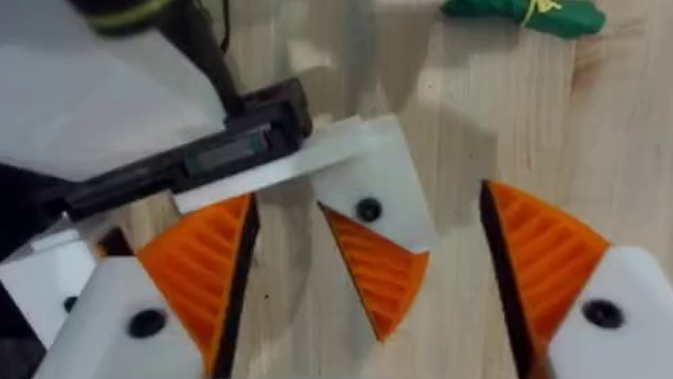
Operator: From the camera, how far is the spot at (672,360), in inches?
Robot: 4.2 in.
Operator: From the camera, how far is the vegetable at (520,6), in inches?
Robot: 12.6 in.
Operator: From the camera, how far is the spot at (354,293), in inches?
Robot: 16.1 in.
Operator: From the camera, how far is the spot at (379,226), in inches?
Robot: 8.0 in.
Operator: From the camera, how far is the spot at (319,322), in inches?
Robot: 16.4 in.
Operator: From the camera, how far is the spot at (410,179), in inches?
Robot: 7.7 in.
